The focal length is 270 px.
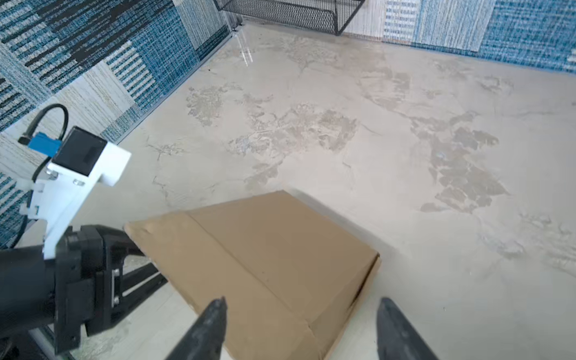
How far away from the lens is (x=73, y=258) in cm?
20.1

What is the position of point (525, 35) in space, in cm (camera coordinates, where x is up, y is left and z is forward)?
(24.8, -43.5, 46.8)

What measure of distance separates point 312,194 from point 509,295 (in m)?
0.261

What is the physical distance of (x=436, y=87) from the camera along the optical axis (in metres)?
0.488

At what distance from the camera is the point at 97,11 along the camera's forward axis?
535mm

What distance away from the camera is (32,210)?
219mm

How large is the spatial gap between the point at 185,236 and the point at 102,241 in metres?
0.064

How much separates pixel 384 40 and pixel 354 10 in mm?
129

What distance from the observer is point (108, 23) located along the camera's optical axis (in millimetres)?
557

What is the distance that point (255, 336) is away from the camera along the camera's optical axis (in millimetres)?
167

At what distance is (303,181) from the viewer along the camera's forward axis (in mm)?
439

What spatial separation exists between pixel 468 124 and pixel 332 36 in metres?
0.363

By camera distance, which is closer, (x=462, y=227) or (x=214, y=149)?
(x=462, y=227)

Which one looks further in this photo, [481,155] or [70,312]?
[481,155]

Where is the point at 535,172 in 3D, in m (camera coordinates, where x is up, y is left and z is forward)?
(0.011, -0.347, 0.370)

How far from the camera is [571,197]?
34.4 cm

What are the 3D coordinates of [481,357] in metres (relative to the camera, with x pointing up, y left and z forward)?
(-0.169, -0.199, 0.285)

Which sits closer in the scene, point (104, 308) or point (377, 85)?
point (104, 308)

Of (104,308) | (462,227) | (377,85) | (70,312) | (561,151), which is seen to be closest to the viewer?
(70,312)

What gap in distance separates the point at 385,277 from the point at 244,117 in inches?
14.41

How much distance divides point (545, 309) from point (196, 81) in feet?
2.272

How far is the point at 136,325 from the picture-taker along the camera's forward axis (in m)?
0.375

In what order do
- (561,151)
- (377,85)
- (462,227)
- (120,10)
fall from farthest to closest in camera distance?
1. (120,10)
2. (377,85)
3. (561,151)
4. (462,227)
